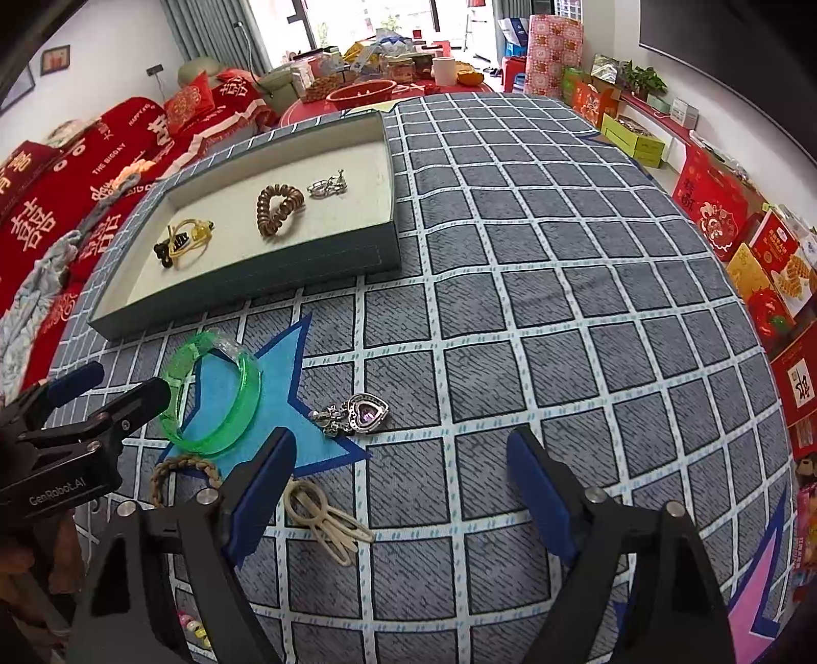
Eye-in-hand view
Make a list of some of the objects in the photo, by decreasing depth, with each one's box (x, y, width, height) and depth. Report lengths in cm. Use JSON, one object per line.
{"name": "red plastic basin", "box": [326, 79, 71, 31], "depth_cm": 66.0}
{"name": "silver hair clip", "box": [307, 169, 40, 30], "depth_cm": 23.2}
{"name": "shallow rectangular box", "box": [89, 112, 311, 228], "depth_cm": 20.9}
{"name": "brown braided hair tie", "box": [257, 184, 47, 53], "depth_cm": 20.5}
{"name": "green plastic bracelet", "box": [159, 330, 102, 126], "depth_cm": 17.0}
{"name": "silver hair clip", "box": [308, 393, 81, 45], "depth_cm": 14.2}
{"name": "silver heart pendant", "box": [347, 393, 42, 41], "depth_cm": 14.2}
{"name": "brown braided hair tie", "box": [149, 454, 73, 54], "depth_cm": 13.7}

